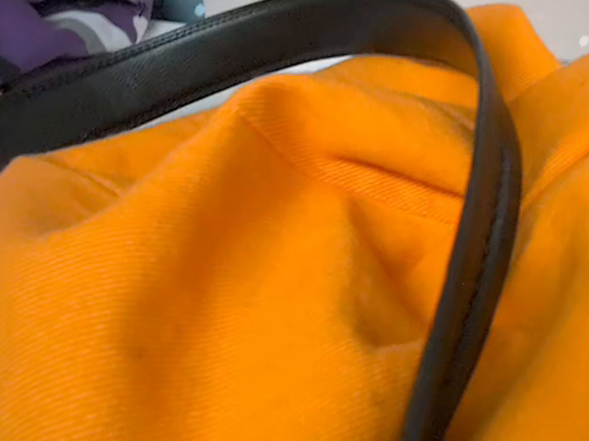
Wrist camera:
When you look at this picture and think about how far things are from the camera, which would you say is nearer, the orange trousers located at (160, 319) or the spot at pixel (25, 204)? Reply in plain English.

Between the spot at pixel (25, 204) and the orange trousers located at (160, 319), the nearer to the camera turns out to be the orange trousers located at (160, 319).

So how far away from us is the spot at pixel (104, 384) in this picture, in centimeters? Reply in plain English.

The camera is separated from the spot at pixel (104, 384) by 13.6 cm.

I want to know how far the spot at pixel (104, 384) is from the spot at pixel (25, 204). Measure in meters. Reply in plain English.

Taking depth into account, the spot at pixel (104, 384) and the spot at pixel (25, 204) are 0.069 m apart.

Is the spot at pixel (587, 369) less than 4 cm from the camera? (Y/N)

N

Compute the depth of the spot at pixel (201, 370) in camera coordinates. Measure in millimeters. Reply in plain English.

The camera is separated from the spot at pixel (201, 370) by 142 mm.

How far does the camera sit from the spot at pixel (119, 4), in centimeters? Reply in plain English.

The camera is separated from the spot at pixel (119, 4) by 48.1 cm.

